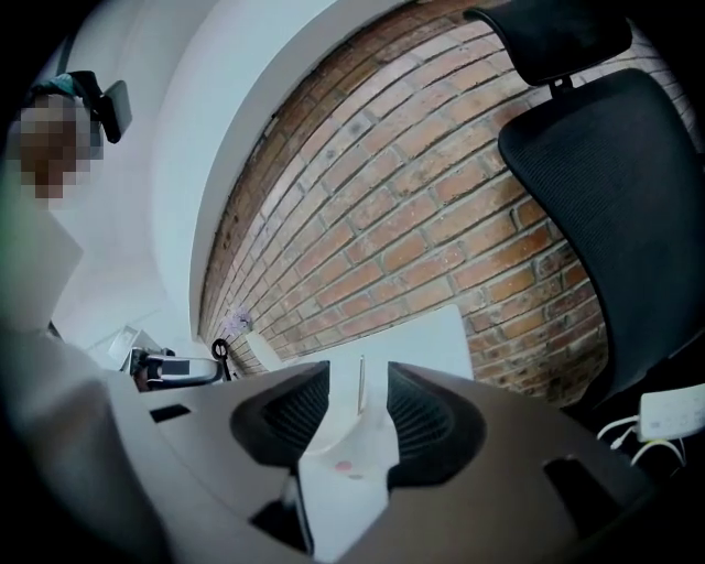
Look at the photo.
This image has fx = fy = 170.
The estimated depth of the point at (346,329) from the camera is 52.4 cm.
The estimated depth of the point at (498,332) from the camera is 33.0 cm.
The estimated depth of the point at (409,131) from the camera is 26.8 cm.
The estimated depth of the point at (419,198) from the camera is 31.4 cm.
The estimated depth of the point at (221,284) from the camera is 84.6 cm.
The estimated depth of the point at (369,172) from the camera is 33.3 cm.
